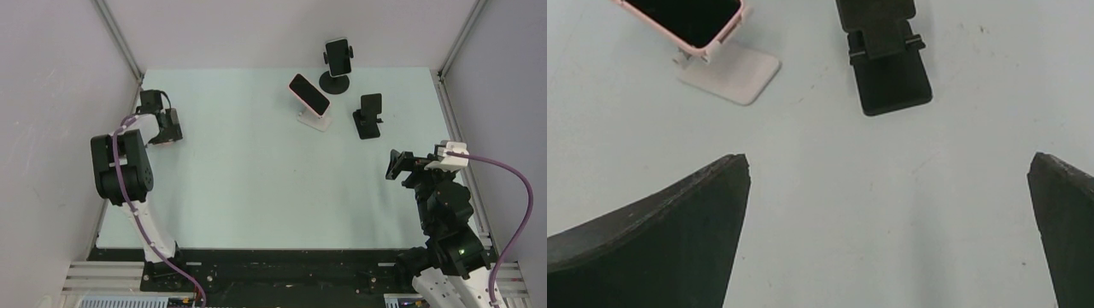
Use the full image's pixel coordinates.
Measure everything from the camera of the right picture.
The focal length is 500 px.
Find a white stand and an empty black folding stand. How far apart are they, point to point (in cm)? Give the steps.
White stand: pixel (739, 73), depth ~ 53.3 cm
Empty black folding stand: pixel (883, 43), depth ~ 45.2 cm
Offset across the image ~ 15.7 cm
Depth offset = 53.3 - 45.2 = 8.1 cm
Straight-line distance = sqrt(offset across the image**2 + depth offset**2) = sqrt(15.7**2 + 8.1**2) = 17.7 cm
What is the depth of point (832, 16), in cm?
57.5
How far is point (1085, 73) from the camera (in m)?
0.48
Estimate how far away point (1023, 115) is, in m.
0.46
